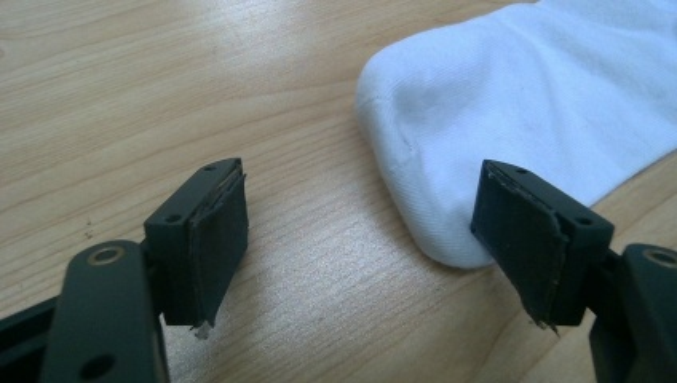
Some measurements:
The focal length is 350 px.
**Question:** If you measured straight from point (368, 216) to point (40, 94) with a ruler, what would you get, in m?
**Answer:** It's about 0.125 m.

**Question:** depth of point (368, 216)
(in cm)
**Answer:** The camera is 10.7 cm from point (368, 216).

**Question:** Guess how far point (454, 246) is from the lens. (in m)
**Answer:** That's 0.096 m.

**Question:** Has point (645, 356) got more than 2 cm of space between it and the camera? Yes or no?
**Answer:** yes

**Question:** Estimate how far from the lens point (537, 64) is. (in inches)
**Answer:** Around 5.2 in.

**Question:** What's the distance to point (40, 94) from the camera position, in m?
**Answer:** 0.124 m, roughly.

